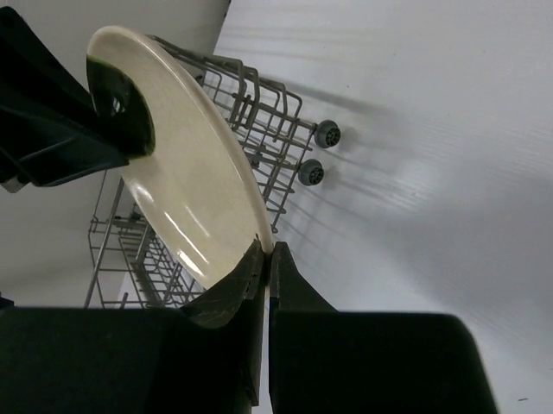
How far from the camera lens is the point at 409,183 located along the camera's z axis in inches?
14.38

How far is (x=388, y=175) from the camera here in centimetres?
38.6

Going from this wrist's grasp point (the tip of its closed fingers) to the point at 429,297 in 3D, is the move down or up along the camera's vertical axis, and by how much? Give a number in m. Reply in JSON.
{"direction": "down", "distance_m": 0.073}

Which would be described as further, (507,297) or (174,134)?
(507,297)

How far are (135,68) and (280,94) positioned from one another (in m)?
0.403

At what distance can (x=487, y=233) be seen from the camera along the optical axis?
0.303m

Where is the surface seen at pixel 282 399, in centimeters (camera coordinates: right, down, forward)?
(0.0, 1.6, 2.8)

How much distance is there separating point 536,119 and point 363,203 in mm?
184

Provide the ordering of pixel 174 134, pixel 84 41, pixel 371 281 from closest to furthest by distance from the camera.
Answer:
1. pixel 174 134
2. pixel 371 281
3. pixel 84 41

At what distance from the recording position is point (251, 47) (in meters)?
0.635

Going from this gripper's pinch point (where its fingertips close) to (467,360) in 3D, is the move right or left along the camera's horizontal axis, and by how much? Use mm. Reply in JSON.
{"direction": "right", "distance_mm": 23}

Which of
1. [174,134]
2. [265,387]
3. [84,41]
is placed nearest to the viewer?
[265,387]

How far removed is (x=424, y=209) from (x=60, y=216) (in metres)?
0.778

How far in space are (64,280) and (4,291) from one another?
11.5 centimetres

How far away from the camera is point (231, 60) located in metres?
0.363

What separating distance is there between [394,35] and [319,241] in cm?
27.0

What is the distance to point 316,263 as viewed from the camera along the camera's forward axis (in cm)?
44.5

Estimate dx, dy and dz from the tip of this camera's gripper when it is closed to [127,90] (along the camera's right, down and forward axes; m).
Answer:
(-0.079, -0.081, 0.034)

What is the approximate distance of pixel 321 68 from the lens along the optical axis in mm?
490

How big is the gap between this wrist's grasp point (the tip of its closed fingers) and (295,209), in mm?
340

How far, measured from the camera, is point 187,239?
20.8 cm

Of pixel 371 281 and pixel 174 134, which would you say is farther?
pixel 371 281

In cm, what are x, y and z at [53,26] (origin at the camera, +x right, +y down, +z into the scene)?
(-43.0, -33.2, 62.4)

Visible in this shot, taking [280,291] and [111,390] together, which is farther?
[280,291]

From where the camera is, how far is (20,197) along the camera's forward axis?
0.706 metres

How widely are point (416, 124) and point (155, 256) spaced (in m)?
0.680

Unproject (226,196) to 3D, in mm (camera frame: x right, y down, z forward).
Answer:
(-28, -4, 165)
